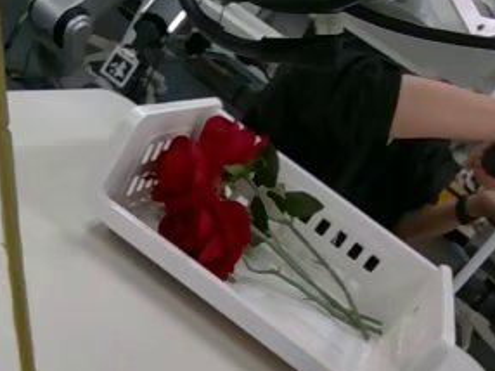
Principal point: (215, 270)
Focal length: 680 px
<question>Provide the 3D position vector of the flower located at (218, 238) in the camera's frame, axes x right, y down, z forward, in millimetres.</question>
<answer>3, -31, 647</answer>
